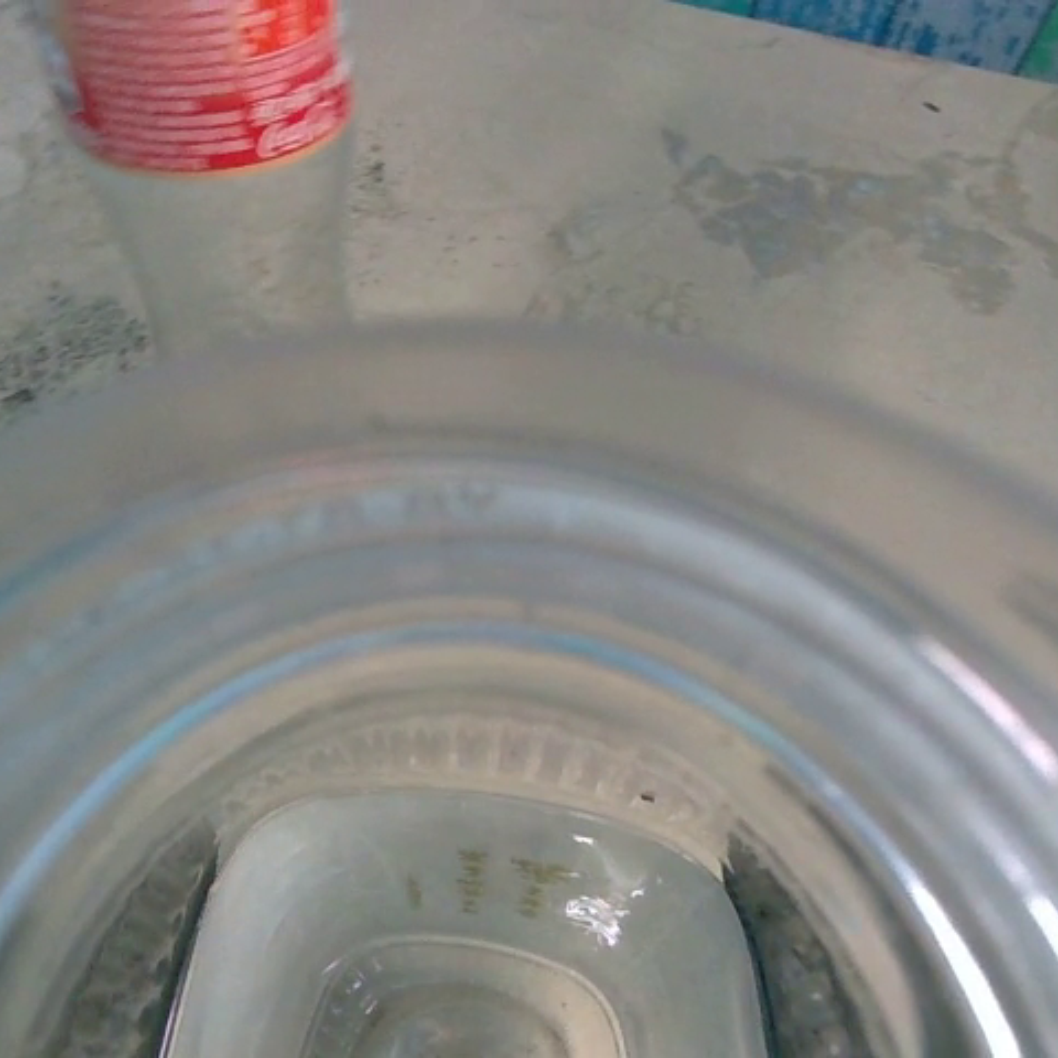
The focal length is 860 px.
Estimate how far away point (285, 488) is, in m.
0.271
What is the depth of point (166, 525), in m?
0.262
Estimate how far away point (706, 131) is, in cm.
41.8
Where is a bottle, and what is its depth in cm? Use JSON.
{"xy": [203, 109], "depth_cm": 15.9}
